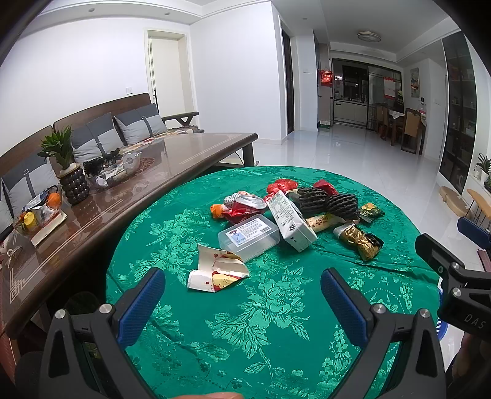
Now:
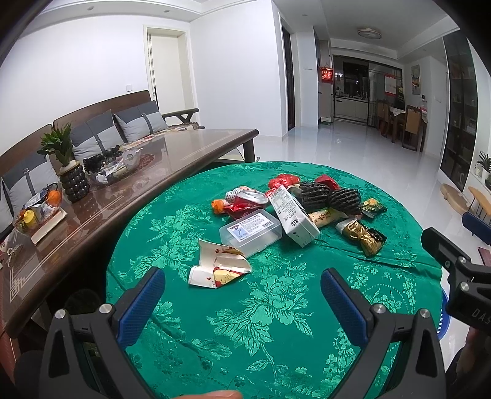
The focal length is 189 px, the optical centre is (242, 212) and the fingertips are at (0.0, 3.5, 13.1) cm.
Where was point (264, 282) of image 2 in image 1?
[261, 286]
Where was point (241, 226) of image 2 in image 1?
[239, 231]
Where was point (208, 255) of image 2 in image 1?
[206, 259]
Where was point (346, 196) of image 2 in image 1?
[343, 202]
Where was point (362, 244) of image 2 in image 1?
[359, 248]
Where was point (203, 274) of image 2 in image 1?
[201, 278]
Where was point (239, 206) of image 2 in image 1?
[237, 211]
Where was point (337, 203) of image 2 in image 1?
[334, 208]
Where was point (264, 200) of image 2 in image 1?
[262, 205]
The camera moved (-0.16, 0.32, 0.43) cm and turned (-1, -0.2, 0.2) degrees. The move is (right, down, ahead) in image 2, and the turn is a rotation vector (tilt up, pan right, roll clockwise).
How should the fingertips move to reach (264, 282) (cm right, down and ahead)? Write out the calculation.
Match in image 1: (261, 286)
Lens distortion: small
Corrected for the turn = (261, 286) rotated by (1, 0.2, -0.2) degrees = (262, 282)
Parallax in x = 262 − 264 = -2 px, too small to triangulate
Depth by eye ≈ 24.7 cm
Right of the camera ≈ 3.0 cm
Down from the camera ≈ 9.6 cm
Offset = (right, down, depth) − fingertips = (3.0, 9.6, 24.7) − (0.0, 3.5, 13.1) = (3.0, 6.1, 11.6) cm
If I closed now, would that point be between the fingertips? no
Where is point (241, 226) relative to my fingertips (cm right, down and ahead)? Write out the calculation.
Match in image 1: (239, 231)
Lens distortion: small
Corrected for the turn = (239, 231) rotated by (1, 0.2, -0.2) degrees = (240, 228)
Parallax in y = 228 − 226 = 2 px, too small to triangulate
Depth by eye ≈ 30.2 cm
Right of the camera = (x − centre x) × depth ÷ focal length = (241 − 242) × 30.2 ÷ 189 = -0.2 cm
Down from the camera = (y − centre y) × depth ÷ focal length = (226 − 212) × 30.2 ÷ 189 = 2.2 cm
Offset = (right, down, depth) − fingertips = (-0.2, 2.2, 30.2) − (0.0, 3.5, 13.1) = (-0.2, -1.3, 17.1) cm
If I closed now, would that point be between the fingertips? no
